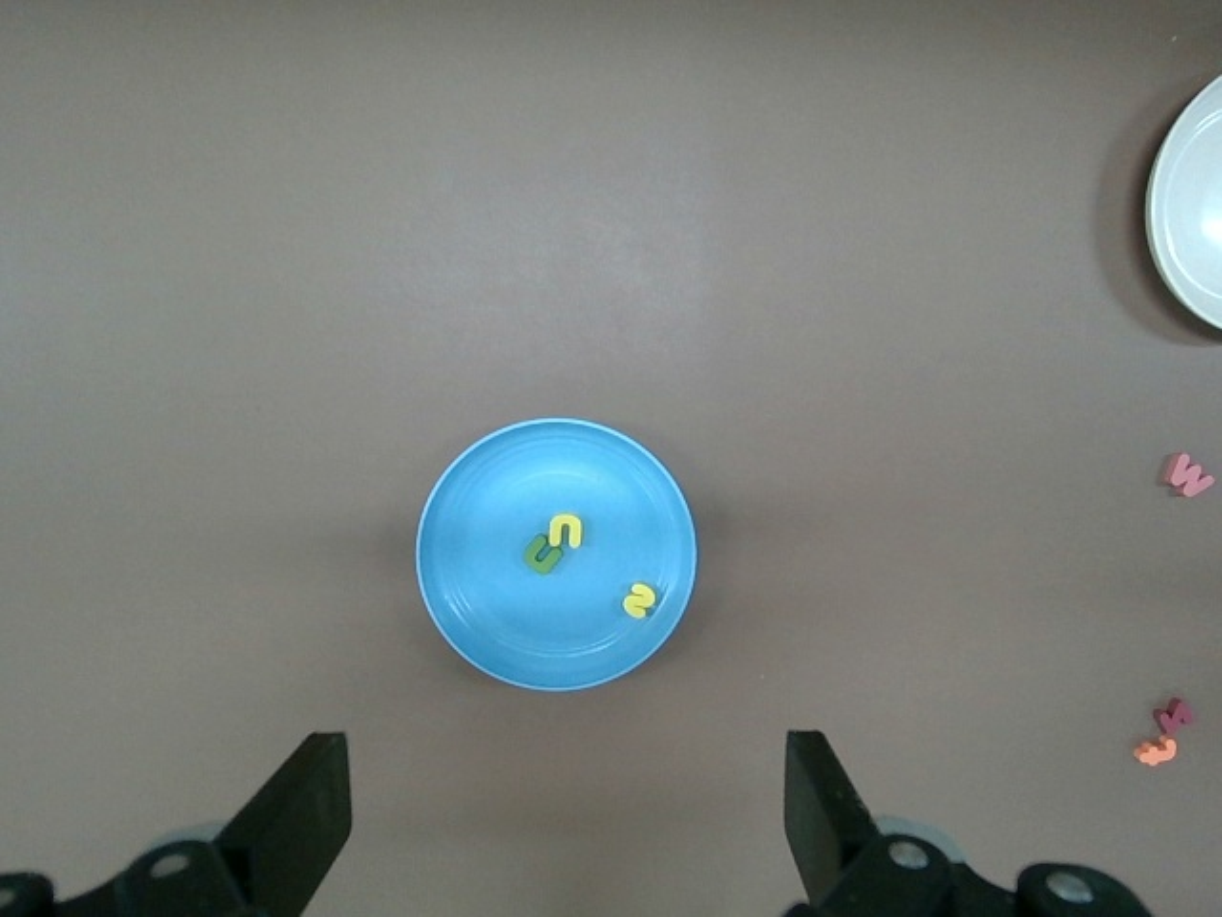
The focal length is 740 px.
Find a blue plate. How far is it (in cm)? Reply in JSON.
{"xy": [541, 625], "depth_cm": 55.0}
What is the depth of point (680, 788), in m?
0.579
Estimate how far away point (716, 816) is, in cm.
58.3
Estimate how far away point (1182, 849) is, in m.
0.611
